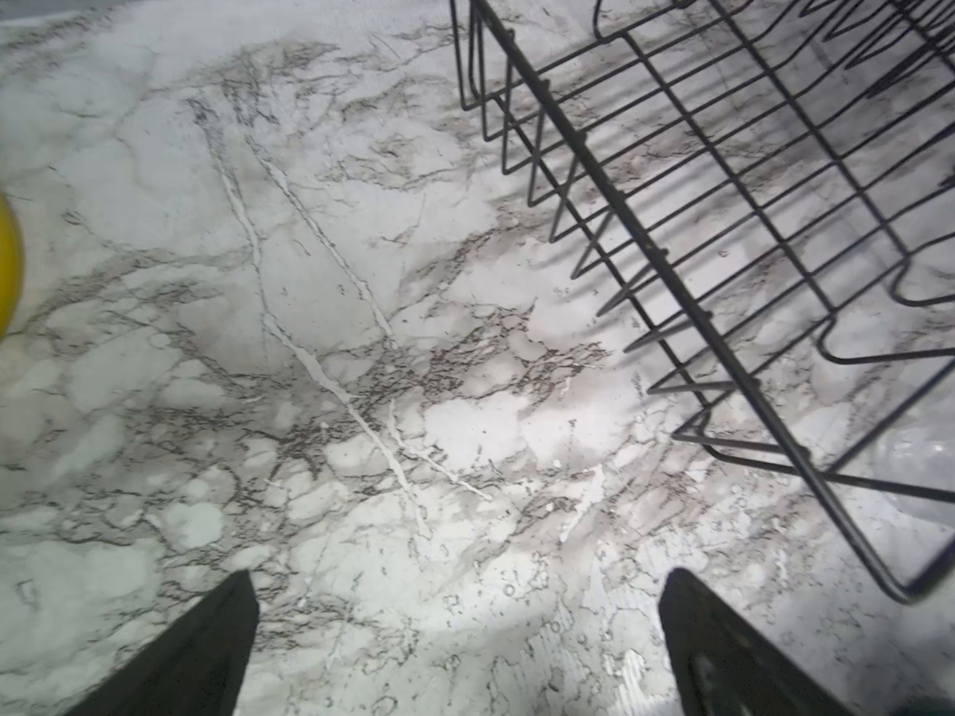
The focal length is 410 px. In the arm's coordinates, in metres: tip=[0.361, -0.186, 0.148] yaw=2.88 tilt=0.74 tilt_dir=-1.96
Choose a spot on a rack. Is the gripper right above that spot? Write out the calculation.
Rack: at (800, 121)
Going straight down, the gripper lands at: (422, 523)
Gap right in the picture ≈ 0.277 m
Gap up in the picture ≈ 0.264 m
Picture right, in the arm's axes = (cos(yaw), sin(yaw)) = (cos(2.88), sin(2.88)) = (-0.966, 0.259)
Picture up, in the arm's axes = (-sin(yaw), cos(yaw)) = (-0.259, -0.966)
Move = gap right · picture right + gap up · picture up = 0.277 · (-0.966, 0.259) + 0.264 · (-0.259, -0.966) = (-0.336, -0.183) m
Target = tip + move = (0.361, -0.186) + (-0.336, -0.183) = (0.025, -0.369) m
Distance to move = √((-0.336)² + (-0.183)²) = 0.383 m
Lined up (within 0.02 m)? 0.383 ≥ 0.02, so no
